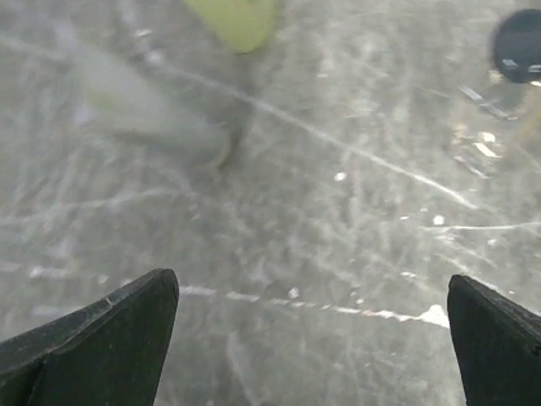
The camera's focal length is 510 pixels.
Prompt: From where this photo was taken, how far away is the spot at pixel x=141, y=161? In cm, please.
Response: 52.5 centimeters

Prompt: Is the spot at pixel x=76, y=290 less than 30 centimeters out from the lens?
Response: no

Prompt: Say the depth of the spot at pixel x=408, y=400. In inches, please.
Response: 15.9 inches

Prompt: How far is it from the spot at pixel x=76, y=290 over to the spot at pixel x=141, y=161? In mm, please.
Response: 147 millimeters

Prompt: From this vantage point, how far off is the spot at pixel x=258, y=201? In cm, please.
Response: 47.6 centimeters

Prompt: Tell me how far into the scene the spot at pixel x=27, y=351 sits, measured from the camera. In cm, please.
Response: 9.1 centimeters

